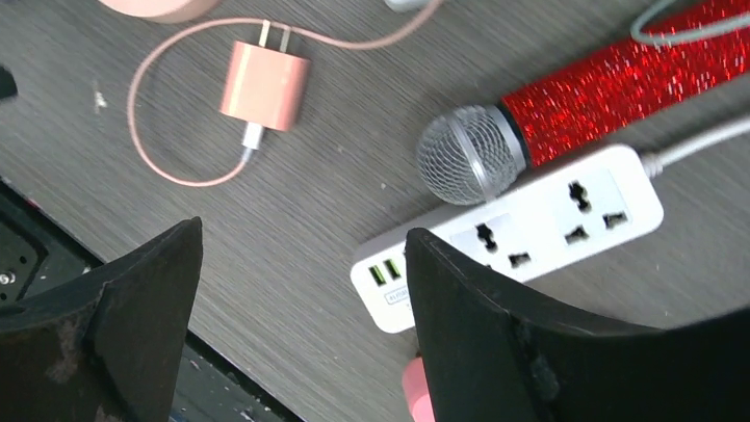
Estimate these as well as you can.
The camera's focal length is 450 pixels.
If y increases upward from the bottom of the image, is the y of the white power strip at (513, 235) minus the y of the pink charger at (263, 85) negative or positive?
Negative.
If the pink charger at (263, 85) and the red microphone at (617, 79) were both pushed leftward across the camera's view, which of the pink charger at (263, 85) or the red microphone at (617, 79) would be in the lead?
The pink charger.
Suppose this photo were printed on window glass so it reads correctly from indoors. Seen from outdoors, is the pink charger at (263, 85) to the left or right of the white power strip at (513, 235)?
Right.
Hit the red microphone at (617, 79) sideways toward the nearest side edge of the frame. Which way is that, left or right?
Right.
